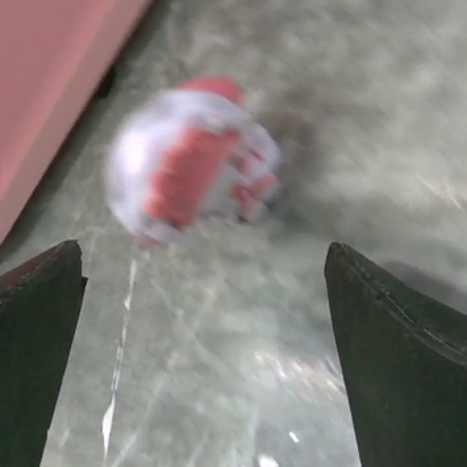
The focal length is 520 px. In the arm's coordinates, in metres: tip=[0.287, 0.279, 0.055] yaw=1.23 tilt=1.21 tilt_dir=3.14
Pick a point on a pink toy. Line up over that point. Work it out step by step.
Pink toy: at (190, 158)
Where the gripper would land: (292, 264)
Gap right in the picture ≈ 0.001 m
Gap up in the picture ≈ 0.028 m
Picture right, in the arm's axes = (cos(yaw), sin(yaw)) = (cos(1.23), sin(1.23)) = (0.334, 0.942)
Picture up, in the arm's axes = (-sin(yaw), cos(yaw)) = (-0.942, 0.334)
Move = gap right · picture right + gap up · picture up = 0.001 · (0.334, 0.942) + 0.028 · (-0.942, 0.334) = (-0.026, 0.010) m
New position = tip + move = (0.287, 0.279) + (-0.026, 0.010) = (0.261, 0.289) m
Distance to move = √((-0.026)² + 0.010²) = 0.028 m
Lined up before the move (within 0.02 m)? 0.028 ≥ 0.02, so no
